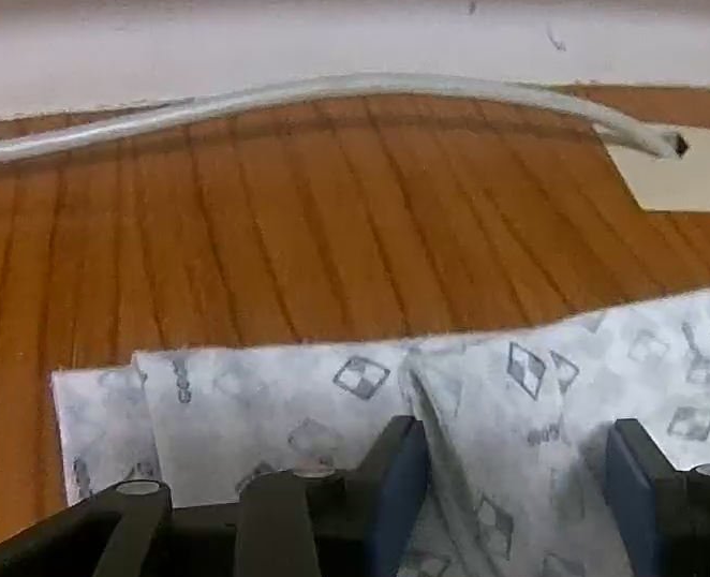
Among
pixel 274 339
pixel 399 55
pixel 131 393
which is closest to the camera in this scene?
pixel 131 393

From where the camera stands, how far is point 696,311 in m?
0.201

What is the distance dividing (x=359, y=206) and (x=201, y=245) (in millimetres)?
51

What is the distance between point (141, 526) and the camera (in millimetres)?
91

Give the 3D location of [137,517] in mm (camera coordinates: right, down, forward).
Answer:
(-27, 28, 93)

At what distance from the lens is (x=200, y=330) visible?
8.08 inches

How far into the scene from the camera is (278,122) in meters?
0.280

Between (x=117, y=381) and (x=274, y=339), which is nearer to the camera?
(x=117, y=381)

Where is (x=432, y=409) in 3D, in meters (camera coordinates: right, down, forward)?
(0.016, 0.025, 0.169)

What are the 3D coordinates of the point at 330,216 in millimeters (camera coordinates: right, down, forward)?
(-7, -22, 245)

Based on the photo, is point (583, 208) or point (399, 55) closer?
point (583, 208)

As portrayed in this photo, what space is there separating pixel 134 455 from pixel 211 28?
0.565 ft

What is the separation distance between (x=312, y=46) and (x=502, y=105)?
0.077 metres

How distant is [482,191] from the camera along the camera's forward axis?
261mm

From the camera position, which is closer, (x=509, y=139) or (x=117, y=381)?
(x=117, y=381)

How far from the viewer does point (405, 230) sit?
242 millimetres

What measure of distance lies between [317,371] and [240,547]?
8.6 centimetres

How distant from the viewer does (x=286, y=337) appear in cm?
20.6

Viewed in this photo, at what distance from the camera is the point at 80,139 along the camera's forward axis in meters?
0.251

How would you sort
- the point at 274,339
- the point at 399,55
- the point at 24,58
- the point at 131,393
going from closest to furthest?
the point at 131,393 < the point at 274,339 < the point at 24,58 < the point at 399,55

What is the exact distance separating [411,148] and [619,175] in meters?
0.076

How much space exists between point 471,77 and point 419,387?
15.0cm

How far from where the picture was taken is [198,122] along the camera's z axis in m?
0.276
